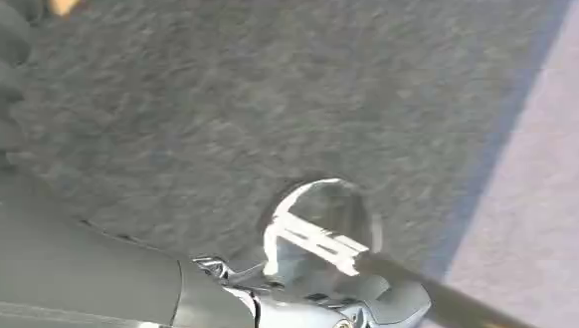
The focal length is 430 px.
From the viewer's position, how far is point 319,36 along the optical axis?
42.18 inches

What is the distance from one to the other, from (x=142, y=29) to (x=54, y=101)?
222mm

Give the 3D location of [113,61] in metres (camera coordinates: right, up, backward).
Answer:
(-0.351, 0.206, -0.886)

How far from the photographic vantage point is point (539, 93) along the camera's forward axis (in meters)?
1.455

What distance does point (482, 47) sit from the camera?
1.312m

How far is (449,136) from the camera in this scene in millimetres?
1289

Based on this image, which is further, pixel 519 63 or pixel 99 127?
pixel 519 63

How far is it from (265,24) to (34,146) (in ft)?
1.780

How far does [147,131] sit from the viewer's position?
3.051 feet

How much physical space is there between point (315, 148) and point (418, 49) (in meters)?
0.430

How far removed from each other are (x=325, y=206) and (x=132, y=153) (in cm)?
48.3

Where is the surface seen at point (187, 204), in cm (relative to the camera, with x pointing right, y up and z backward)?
(-22.7, -9.2, -98.3)

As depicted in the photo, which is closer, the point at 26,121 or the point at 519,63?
the point at 26,121

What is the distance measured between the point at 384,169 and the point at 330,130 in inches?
8.21

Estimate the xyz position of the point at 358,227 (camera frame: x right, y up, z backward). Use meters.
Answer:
(0.190, -0.174, -1.164)

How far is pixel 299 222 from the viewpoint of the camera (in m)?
1.059

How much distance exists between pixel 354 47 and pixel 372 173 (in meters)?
0.341

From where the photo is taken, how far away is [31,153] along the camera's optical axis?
0.850 meters

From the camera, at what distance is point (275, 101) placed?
3.399 ft

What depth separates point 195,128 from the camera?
0.967 m

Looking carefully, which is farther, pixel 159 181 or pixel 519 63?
pixel 519 63
